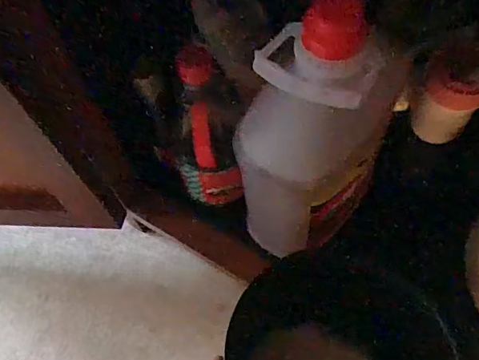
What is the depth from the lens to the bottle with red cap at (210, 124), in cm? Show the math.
Edge pixels: (199, 44), (211, 205)
Physical size parallel to the image plane ≈ 18.6 cm
Size in pixels = √((211 - 199)² + (205 - 44)²) = 161 px
Focal length ≈ 470 px
Depth = focal length × physical size / size in pixels = 470 × 18.6 / 161 = 54.3 cm
